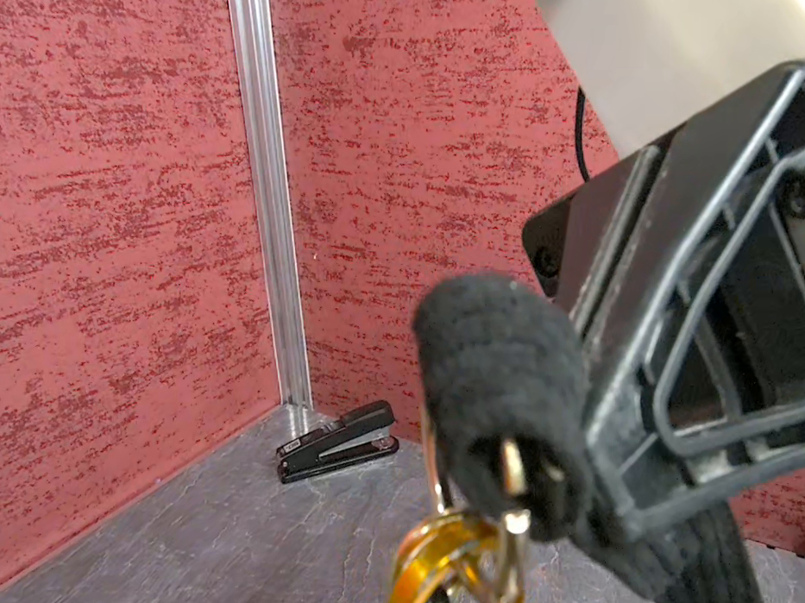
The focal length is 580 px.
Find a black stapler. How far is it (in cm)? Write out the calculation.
Pixel: (336, 440)
Edge pixels: (278, 463), (391, 425)
Span in pixels = √((391 - 278)² + (463 - 425)²) = 119 px
Actual span ≈ 14.5 cm
Depth = focal length × actual span / span in pixels = 580 × 14.5 / 119 = 70.7 cm
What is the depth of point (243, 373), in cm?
82.5
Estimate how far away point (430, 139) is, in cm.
68.0
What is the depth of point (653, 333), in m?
0.079
